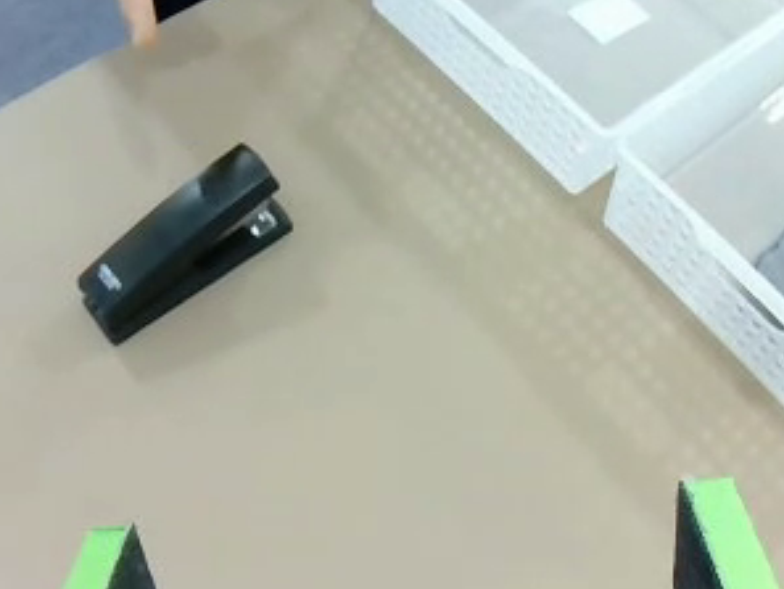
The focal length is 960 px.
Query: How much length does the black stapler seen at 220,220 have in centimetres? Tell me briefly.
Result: 11.4 centimetres, roughly.
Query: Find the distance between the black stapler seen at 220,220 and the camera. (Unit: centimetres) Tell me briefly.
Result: The black stapler seen at 220,220 sits about 47.9 centimetres away.
